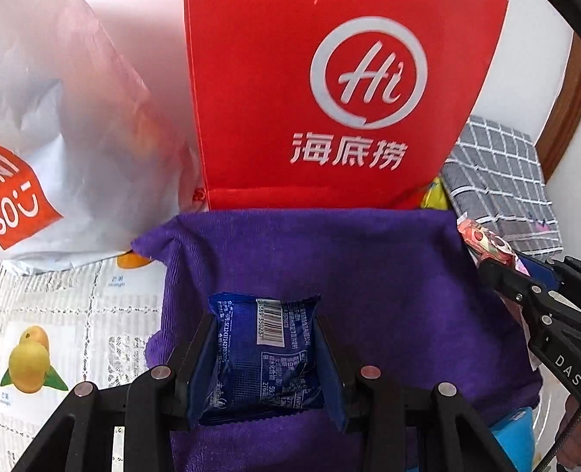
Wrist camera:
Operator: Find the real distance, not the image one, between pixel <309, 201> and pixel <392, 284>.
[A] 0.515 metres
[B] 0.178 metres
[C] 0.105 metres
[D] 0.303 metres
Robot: C
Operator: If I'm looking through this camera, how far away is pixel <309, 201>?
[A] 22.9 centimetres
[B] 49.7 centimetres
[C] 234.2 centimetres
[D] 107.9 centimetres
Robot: A
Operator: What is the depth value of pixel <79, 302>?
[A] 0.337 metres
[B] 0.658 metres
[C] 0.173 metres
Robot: C
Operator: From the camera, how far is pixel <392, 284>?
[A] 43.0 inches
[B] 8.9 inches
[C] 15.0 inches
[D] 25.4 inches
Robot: B
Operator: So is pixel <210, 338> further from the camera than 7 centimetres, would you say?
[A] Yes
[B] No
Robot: A
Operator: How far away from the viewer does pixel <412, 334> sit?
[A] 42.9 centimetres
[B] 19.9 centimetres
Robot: B
